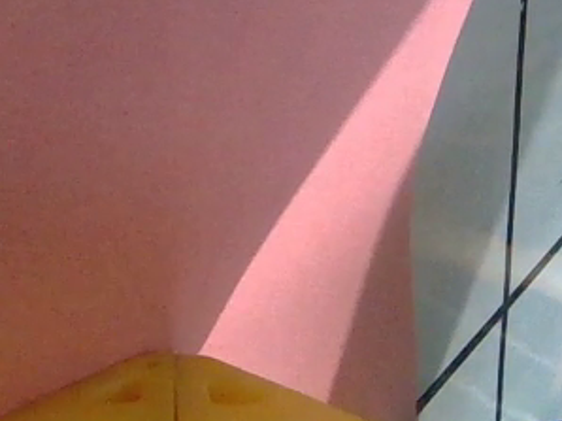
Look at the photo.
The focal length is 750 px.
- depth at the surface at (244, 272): 4 inches
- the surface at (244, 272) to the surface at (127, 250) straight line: 1 inch
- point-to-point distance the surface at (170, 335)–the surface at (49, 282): 1 inch
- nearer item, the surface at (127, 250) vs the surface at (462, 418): The surface at (127, 250)
